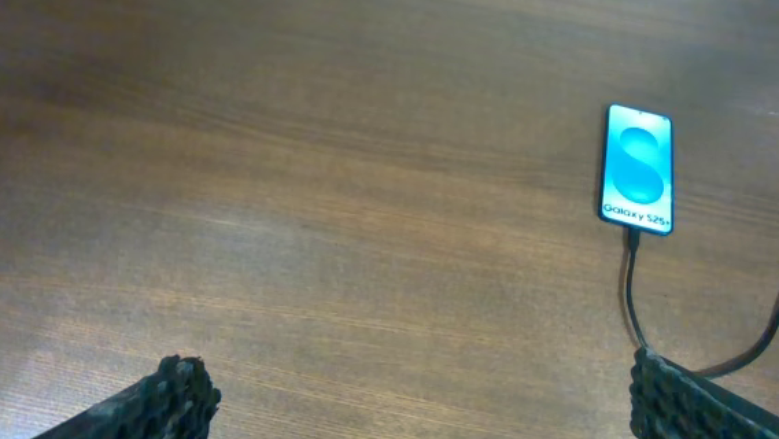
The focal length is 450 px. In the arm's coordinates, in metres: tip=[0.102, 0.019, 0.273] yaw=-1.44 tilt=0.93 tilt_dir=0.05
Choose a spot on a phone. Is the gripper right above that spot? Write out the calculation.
Phone: pixel (637, 206)
Going straight down, the gripper lands at: (386, 431)
Error right in the picture ≈ 0.248 m
Error up in the picture ≈ 0.212 m
Picture right, in the arm's axes = (cos(yaw), sin(yaw)) = (cos(-1.44), sin(-1.44)) = (0.130, -0.991)
Picture up, in the arm's axes = (-sin(yaw), cos(yaw)) = (0.991, 0.130)
Move = error right × picture right + error up × picture up = 0.248 × (0.130, -0.991) + 0.212 × (0.991, 0.130) = (0.242, -0.218) m
New position = tip + move = (0.102, 0.019) + (0.242, -0.218) = (0.344, -0.199) m
Distance to move = √(0.242² + (-0.218)²) = 0.326 m
Lined up (within 0.02 m)? 0.326 ≥ 0.02, so no
